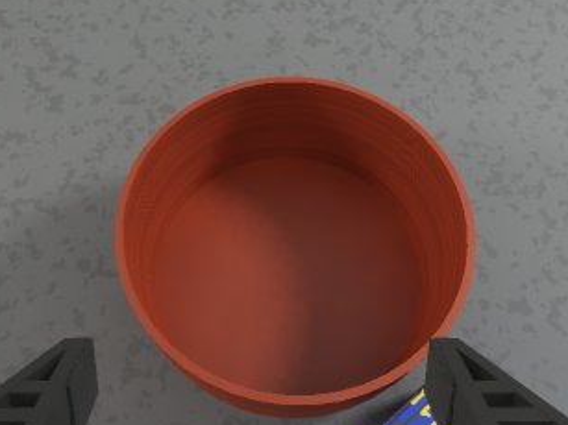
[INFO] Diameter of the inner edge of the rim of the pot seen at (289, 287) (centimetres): 11.0
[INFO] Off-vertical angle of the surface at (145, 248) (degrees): 5
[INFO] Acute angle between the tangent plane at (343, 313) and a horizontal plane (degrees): 0
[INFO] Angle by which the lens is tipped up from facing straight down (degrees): 26
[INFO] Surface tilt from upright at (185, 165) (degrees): 4
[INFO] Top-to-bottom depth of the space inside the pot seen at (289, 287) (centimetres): 4.8
